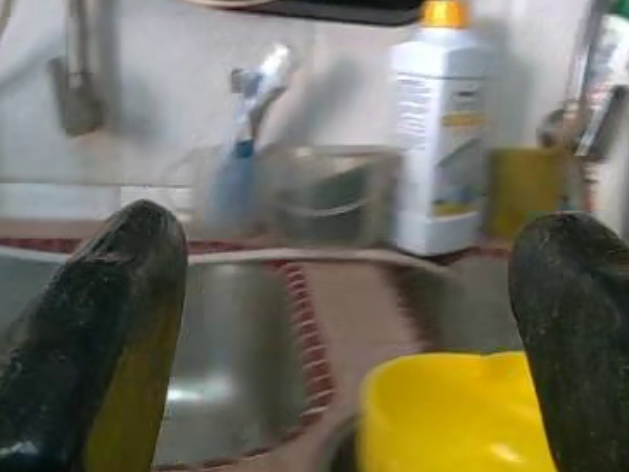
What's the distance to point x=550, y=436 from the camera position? 0.091m
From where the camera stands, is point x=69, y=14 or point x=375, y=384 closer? point x=375, y=384
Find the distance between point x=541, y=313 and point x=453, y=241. 0.570m
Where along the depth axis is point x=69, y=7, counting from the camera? 0.616m
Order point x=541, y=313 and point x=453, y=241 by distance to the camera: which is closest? point x=541, y=313
